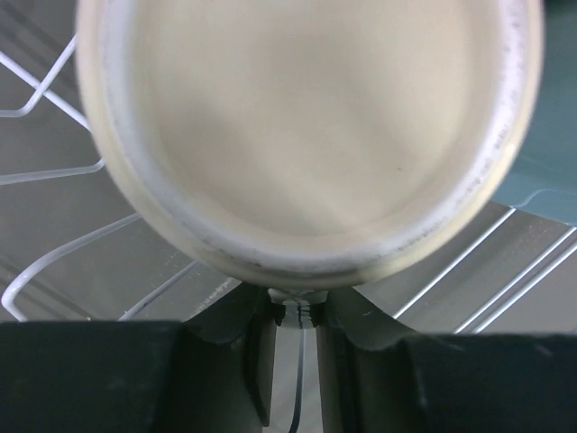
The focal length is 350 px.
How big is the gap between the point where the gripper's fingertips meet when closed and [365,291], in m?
0.063

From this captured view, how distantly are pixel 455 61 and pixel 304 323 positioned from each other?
8.5 cm

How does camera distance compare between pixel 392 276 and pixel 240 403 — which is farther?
pixel 392 276

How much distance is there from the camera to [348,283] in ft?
0.246

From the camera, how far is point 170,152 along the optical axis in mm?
70

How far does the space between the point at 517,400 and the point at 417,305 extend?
0.182 m

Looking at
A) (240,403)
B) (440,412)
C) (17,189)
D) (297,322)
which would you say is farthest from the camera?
(17,189)

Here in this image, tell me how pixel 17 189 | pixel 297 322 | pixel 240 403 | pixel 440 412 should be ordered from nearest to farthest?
pixel 440 412 → pixel 240 403 → pixel 297 322 → pixel 17 189

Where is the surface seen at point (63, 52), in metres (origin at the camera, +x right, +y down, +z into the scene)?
(-0.097, -0.070, 0.147)

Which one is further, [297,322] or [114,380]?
[297,322]

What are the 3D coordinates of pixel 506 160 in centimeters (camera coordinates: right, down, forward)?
(4.2, -1.1, 6.9)

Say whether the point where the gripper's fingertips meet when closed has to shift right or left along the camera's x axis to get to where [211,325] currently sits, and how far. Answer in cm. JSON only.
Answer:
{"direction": "left", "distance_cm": 1.9}

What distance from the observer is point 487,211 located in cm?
18.2

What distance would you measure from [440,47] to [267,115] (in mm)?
36

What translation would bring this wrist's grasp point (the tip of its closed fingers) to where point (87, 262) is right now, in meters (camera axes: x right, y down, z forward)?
(-0.108, 0.004, 0.031)

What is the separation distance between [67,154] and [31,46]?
0.151 ft

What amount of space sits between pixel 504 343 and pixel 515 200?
0.368 feet

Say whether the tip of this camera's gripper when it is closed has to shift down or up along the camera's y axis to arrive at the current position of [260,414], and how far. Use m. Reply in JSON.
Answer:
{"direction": "down", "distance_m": 0.025}

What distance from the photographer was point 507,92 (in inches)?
2.57

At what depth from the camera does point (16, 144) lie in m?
0.159

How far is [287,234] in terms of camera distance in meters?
0.074

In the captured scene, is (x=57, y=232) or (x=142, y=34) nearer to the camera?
(x=142, y=34)

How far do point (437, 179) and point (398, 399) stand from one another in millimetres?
50

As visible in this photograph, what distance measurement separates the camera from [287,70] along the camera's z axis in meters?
0.069

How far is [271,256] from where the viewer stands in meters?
0.072

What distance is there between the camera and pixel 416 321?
8.00 inches

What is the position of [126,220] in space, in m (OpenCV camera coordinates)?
(-0.083, 0.002, 0.175)
